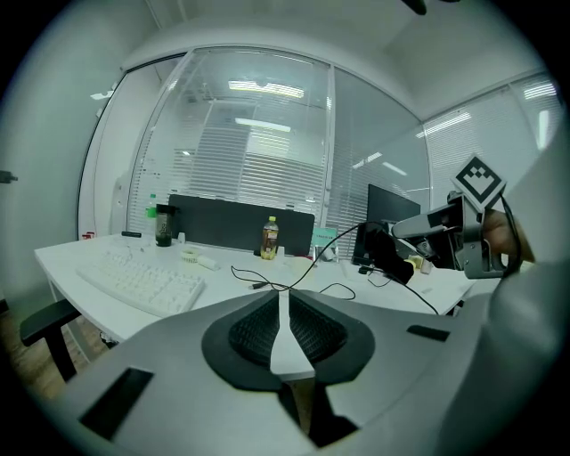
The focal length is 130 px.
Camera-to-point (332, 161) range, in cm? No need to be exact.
76 centimeters
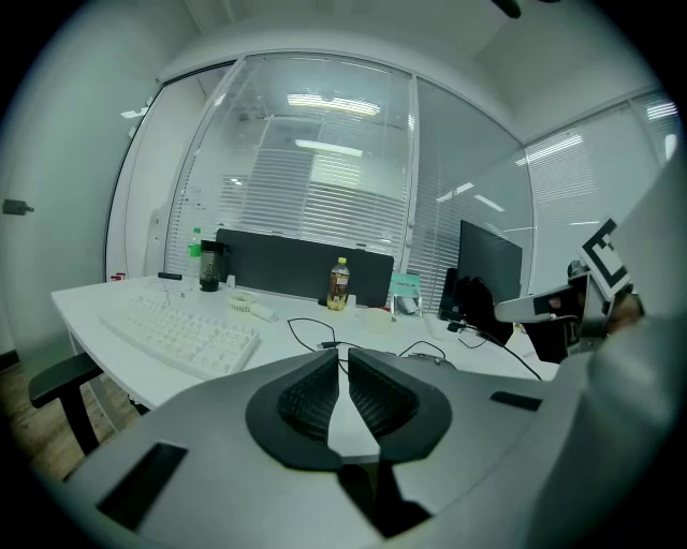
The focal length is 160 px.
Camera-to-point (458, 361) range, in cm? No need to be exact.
33 centimeters
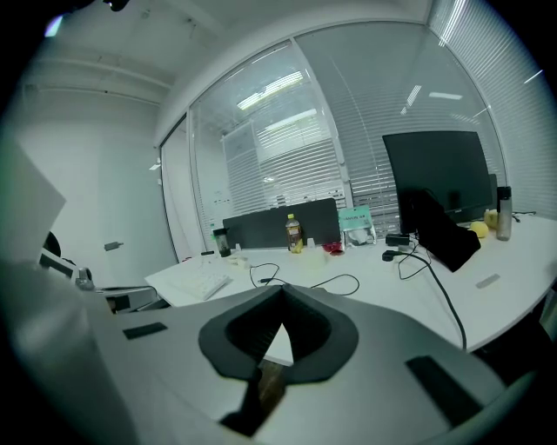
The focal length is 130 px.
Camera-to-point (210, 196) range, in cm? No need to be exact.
109 centimeters
